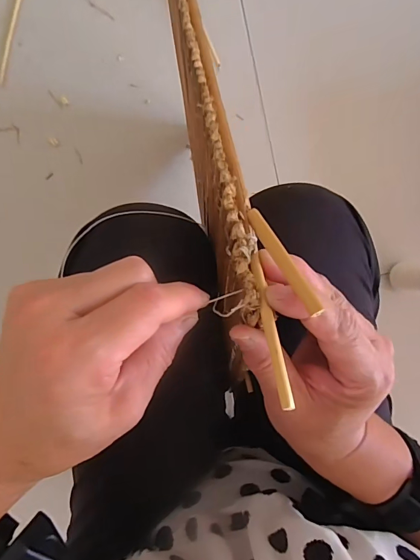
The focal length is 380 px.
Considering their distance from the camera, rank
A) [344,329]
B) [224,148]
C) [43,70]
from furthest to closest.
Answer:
[43,70]
[224,148]
[344,329]

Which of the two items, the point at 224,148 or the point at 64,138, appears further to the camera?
the point at 64,138

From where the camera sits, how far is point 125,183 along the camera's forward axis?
66.7 cm

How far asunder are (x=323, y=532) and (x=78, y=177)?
0.623m

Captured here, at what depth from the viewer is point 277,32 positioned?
0.757 meters

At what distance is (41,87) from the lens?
65.2 centimetres

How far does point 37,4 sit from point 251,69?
38.2 cm

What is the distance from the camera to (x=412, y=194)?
997 millimetres

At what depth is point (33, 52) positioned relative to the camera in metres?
0.653

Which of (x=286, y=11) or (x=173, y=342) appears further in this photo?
(x=286, y=11)

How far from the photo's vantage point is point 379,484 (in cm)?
24.5

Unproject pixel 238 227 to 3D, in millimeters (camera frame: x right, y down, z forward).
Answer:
(13, -25, 182)

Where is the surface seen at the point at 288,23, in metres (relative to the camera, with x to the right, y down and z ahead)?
(0.153, -0.504, 0.754)

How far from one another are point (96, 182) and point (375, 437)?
0.585 metres

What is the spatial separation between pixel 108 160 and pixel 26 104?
0.166 meters

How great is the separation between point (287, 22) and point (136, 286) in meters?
0.799

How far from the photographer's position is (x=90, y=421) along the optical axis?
0.158m

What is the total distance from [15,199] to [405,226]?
94.2cm

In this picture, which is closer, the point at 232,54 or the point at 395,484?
the point at 395,484

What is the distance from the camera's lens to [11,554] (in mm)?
200

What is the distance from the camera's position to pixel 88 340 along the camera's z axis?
14.5 cm

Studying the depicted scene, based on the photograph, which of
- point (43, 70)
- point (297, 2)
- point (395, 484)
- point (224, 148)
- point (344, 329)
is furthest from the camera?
point (297, 2)

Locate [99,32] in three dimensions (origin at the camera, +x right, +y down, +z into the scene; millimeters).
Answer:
(-191, -425, 660)
